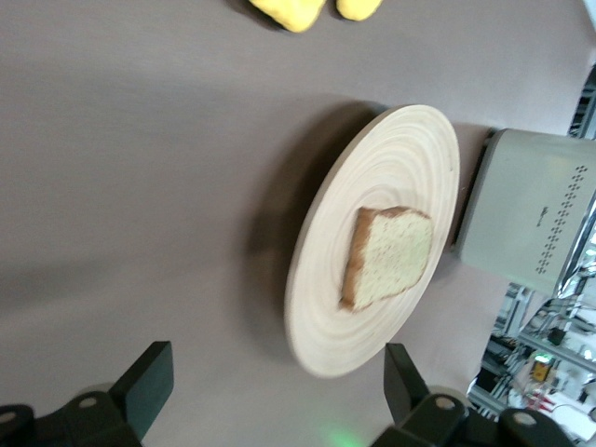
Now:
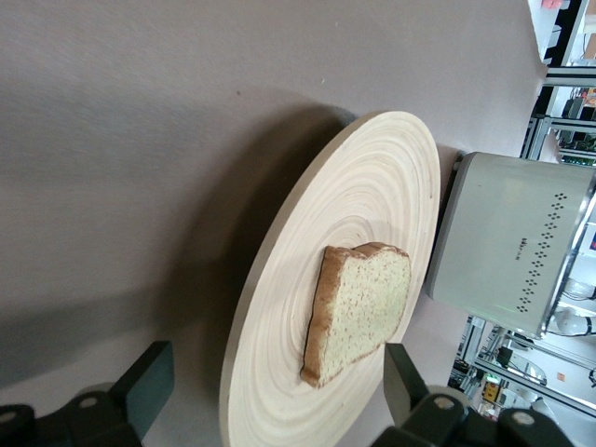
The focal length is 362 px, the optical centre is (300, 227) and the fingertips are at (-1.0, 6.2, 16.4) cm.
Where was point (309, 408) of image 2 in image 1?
[347, 329]
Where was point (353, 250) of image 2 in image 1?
[383, 210]
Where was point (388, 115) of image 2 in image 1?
[407, 109]
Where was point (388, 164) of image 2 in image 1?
[411, 144]
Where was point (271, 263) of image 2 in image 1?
[318, 216]
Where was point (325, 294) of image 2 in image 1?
[359, 243]
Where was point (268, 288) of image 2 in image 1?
[317, 231]
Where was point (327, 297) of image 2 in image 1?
[360, 245]
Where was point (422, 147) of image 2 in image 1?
[440, 130]
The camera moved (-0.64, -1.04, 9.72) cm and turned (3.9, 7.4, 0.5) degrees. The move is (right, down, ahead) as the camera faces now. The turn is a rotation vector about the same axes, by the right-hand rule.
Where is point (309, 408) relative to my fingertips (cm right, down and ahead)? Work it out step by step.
Same point in image 1: (347, 329)
Lens distortion: small
Without the rotation = (347, 329) rotated by (-3.9, -7.4, -0.5) degrees = (301, 355)
Disparity in y = 355 − 408 = -53 px
Pixels from centre = 355 − 227 = 128 px
Depth = (focal length × move down − pixels from centre × move ahead) / disparity = (362 × (-1.04) − 128 × 9.72) / (-53) = (-376.48 − 1244.16) / (-53) = -1620.64 / (-53) = 30.6 cm
Right of the camera = (x − centre x) × depth / focal length = (309 − 300) × 30.6 / 362 = 0.8 cm
Down from the camera = (y − centre y) × depth / focal length = (408 − 227) × 30.6 / 362 = 15.3 cm
Offset = (right, down, depth) − fingertips = (0.8, 15.3, 30.6) − (-1.0, 6.2, 16.4) = (1.8, 9.1, 14.2) cm
Between the fingers? no
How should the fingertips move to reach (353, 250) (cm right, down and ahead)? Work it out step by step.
Same point in image 1: (383, 210)
Lens distortion: small
Without the rotation = (383, 210) rotated by (-3.9, -7.4, -0.5) degrees = (335, 234)
Disparity in x = 335 − 353 = -18 px
Pixels from centre = 335 − 300 = 35 px
Depth = (focal length × move right − pixels from centre × move ahead) / disparity = (362 × (-0.64) − 35 × 9.72) / (-18) = (-231.68 − 340.2) / (-18) = -571.88 / (-18) = 31.8 cm
Right of the camera = (x − centre x) × depth / focal length = (353 − 300) × 31.8 / 362 = 4.7 cm
Down from the camera = (y − centre y) × depth / focal length = (250 − 227) × 31.8 / 362 = 2.0 cm
Offset = (right, down, depth) − fingertips = (4.7, 2.0, 31.8) − (-1.0, 6.2, 16.4) = (5.7, -4.2, 15.4) cm
Between the fingers? no
